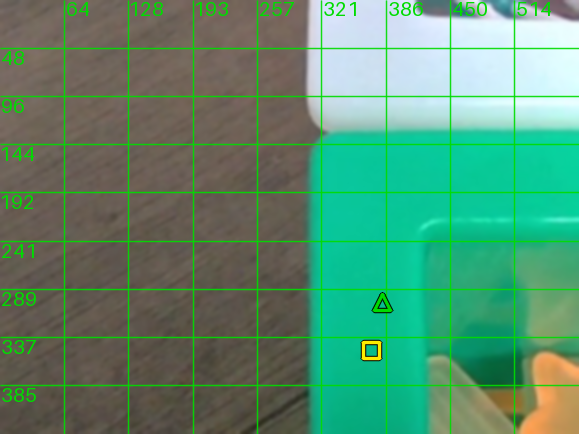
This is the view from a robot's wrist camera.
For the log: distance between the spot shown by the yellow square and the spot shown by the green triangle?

roughly 0.5 centimetres

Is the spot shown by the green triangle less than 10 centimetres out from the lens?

yes

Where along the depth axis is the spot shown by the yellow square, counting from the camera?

roughly 7.5 centimetres

